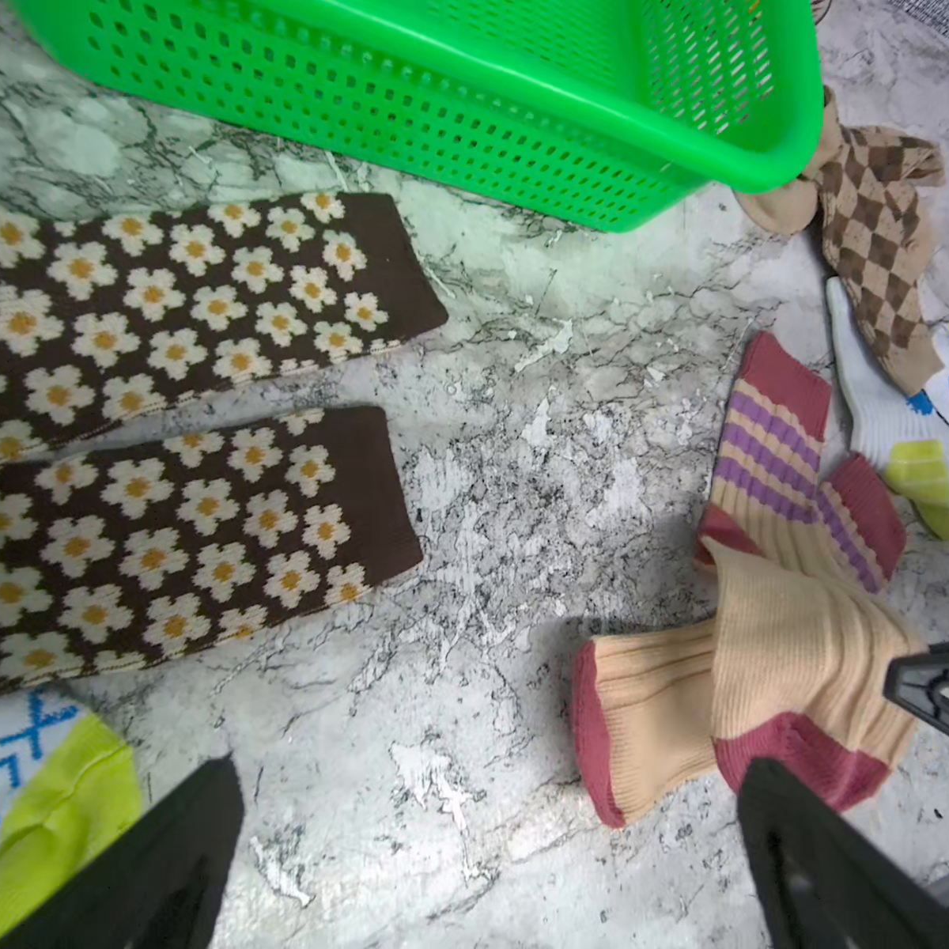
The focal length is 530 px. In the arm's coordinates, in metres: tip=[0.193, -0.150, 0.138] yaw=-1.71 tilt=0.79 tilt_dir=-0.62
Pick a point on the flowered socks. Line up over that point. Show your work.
Flowered socks: pixel (132, 329)
Going straight down, the gripper lands at: (344, 687)
Offset right in the image ≈ -0.085 m
Offset up in the image ≈ 0.125 m
Image right, in the arm's axes = (cos(yaw), sin(yaw)) = (cos(-1.71), sin(-1.71)) = (-0.139, -0.990)
Image up, in the arm's axes = (-sin(yaw), cos(yaw)) = (0.990, -0.139)
Move = offset right × image right + offset up × image up = -0.085 × (-0.139, -0.990) + 0.125 × (0.990, -0.139) = (0.136, 0.067) m
New position = tip + move = (0.193, -0.150) + (0.136, 0.067) = (0.329, -0.083) m
Length of the move = √(0.136² + 0.067²) = 0.152 m
Lined up to begin with (within 0.02 m)? 0.152 ≥ 0.02, so no
